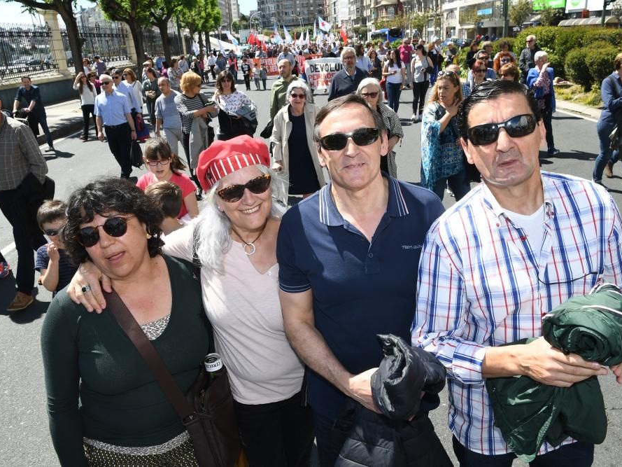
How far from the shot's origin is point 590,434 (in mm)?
1653

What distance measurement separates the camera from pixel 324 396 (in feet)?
7.12

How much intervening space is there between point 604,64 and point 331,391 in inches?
642

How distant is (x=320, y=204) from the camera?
202 centimetres

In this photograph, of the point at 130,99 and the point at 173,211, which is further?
the point at 130,99

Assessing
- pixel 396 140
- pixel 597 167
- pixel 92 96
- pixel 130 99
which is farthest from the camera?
pixel 92 96

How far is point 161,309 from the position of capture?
6.94 feet

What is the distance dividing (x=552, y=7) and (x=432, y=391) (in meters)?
70.8

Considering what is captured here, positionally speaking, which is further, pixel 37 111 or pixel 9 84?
pixel 9 84

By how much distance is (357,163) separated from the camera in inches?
77.3

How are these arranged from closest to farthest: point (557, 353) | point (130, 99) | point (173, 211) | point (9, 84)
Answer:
1. point (557, 353)
2. point (173, 211)
3. point (130, 99)
4. point (9, 84)

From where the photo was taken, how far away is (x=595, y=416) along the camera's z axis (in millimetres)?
1662

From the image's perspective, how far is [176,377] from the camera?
2081mm

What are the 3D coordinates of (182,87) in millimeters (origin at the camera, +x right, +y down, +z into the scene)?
(-2072, -2355, 8489)

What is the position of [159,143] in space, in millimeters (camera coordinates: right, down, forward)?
(-1433, -846, 4982)

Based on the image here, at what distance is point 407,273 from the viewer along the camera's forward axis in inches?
74.2

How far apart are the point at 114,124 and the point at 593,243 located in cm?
917

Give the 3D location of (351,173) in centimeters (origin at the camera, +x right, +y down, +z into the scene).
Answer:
(15, -22, 197)

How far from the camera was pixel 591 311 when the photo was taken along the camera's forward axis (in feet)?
4.63

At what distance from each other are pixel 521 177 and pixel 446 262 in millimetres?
383

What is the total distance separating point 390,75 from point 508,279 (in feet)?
44.6

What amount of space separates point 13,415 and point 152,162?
2.37m

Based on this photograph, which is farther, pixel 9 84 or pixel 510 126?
pixel 9 84
